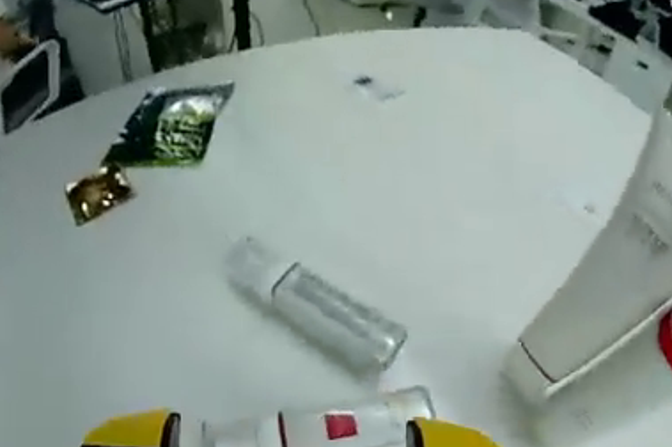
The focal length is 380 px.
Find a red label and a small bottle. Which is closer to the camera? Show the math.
Red label: at (339, 423), depth ≈ 17.1 cm
Small bottle: at (350, 330), depth ≈ 20.5 cm
Compare the depths: 17.1 < 20.5
Closer: red label
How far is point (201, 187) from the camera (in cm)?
32.2
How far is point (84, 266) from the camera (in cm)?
26.7
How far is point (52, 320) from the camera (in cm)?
23.7
